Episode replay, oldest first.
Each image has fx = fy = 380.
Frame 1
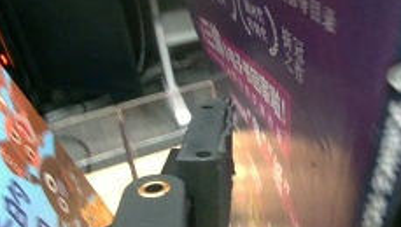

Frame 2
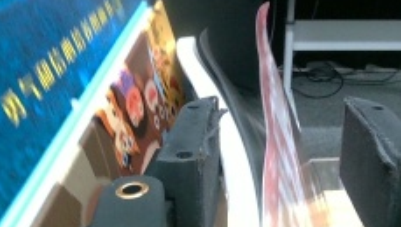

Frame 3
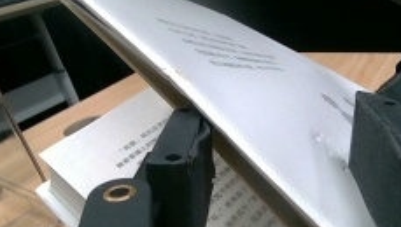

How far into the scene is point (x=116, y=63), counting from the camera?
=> 8 feet.
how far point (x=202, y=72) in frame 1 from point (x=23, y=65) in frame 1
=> 3 feet.
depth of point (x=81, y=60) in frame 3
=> 8 feet.
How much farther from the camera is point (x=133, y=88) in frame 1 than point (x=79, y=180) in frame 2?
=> 5 feet.
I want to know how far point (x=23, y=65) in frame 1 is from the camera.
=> 6 feet.
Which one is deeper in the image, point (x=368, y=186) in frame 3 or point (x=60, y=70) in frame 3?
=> Point (x=60, y=70) in frame 3.
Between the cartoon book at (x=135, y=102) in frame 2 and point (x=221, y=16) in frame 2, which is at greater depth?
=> Point (x=221, y=16) in frame 2.
